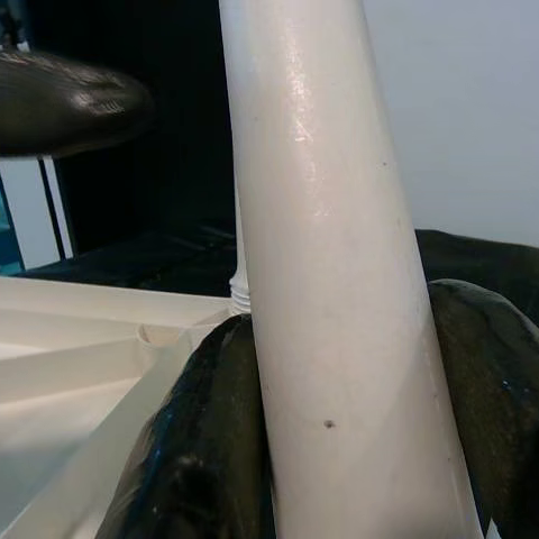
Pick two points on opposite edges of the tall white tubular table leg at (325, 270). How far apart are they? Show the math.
Real size ~ 3.2 cm
Opposite edges: (248, 280), (419, 260)
Size in the image = sqrt((419 - 248)**2 + (280 - 260)**2) = 172 px
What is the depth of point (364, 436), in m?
0.07
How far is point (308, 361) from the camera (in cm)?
7.4
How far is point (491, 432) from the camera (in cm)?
6.2
